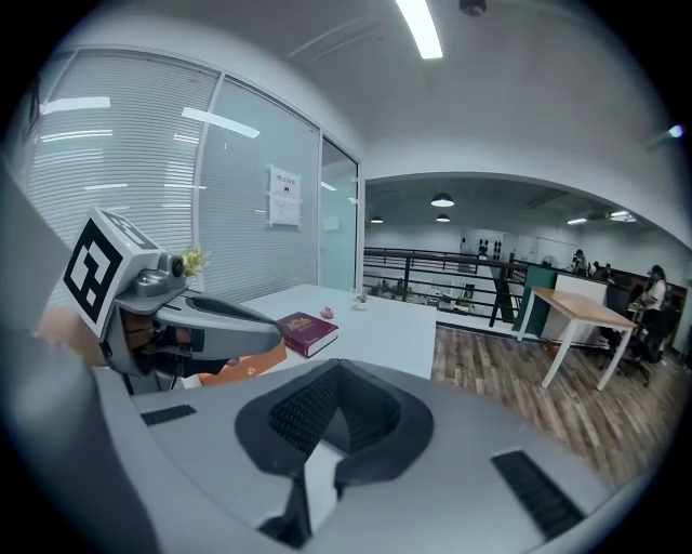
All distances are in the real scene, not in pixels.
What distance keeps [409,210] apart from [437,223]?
3.510ft

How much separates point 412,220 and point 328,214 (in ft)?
14.927

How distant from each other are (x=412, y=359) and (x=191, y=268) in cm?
84.8

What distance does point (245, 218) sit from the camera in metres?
0.972

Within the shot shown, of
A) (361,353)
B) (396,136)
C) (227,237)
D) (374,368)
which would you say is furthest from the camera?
(396,136)

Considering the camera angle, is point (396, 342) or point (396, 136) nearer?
point (396, 342)

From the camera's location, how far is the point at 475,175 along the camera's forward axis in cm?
159.4

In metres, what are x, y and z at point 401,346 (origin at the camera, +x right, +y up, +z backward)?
(0.205, -0.230, -0.520)

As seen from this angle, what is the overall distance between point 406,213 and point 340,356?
19.477 ft

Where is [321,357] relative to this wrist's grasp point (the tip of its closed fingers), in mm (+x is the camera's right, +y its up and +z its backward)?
(-56, -187, -368)

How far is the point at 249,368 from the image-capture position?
0.356 m

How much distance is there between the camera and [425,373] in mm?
391

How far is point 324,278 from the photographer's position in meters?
1.870

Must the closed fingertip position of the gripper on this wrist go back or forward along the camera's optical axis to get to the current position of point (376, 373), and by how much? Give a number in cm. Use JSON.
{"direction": "back", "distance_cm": 2.0}

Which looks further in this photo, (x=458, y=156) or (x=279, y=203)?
(x=458, y=156)

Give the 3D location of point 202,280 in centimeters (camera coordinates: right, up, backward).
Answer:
(-82.7, -0.6, -79.9)

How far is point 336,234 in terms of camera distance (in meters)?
1.966

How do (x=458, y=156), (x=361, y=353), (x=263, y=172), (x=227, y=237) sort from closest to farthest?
(x=361, y=353)
(x=227, y=237)
(x=263, y=172)
(x=458, y=156)

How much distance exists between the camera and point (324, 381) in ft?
0.293

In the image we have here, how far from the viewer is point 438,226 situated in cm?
486.4

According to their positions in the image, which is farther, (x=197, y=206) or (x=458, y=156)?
(x=458, y=156)

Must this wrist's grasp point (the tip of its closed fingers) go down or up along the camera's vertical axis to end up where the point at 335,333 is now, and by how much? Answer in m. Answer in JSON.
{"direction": "down", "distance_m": 0.141}

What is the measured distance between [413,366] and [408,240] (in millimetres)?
5640

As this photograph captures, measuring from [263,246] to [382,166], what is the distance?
83.52 inches

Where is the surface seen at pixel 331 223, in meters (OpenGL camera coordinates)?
(-0.124, 0.656, -1.845)

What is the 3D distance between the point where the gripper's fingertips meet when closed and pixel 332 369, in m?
0.010

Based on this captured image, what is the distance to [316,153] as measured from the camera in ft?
4.498
